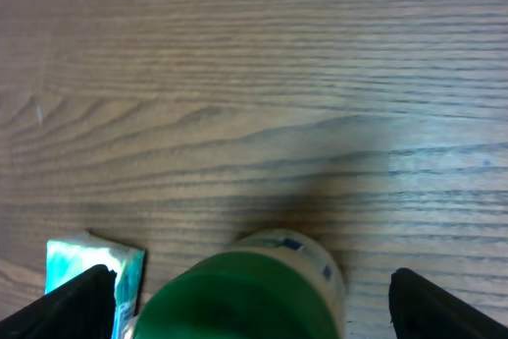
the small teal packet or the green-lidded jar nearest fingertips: green-lidded jar
